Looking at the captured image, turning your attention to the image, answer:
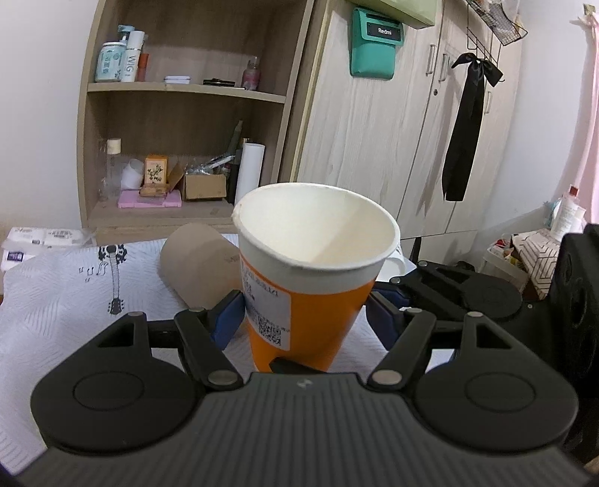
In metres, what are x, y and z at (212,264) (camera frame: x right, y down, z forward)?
(-0.075, 0.028, 0.223)

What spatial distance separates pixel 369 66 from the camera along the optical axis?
0.558m

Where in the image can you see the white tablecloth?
(56, 299)

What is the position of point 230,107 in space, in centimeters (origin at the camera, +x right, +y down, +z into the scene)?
(-23.0, -39.1, 80.2)

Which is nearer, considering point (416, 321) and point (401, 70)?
point (416, 321)

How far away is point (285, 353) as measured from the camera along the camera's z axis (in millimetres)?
131

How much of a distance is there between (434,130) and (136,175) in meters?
0.904

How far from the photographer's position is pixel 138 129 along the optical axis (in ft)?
2.284

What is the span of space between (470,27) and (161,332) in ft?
3.789

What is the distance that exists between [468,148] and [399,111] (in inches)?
9.93

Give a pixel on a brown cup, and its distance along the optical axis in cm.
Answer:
(198, 266), 22.5 cm

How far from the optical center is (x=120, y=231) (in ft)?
1.758

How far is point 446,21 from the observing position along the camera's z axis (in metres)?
0.601

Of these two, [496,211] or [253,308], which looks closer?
[253,308]

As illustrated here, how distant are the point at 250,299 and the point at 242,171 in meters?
0.626

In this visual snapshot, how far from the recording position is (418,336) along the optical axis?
0.253 ft

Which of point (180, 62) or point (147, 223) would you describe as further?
point (180, 62)

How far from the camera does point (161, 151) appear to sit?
2.501 feet

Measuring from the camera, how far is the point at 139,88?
45.4 centimetres
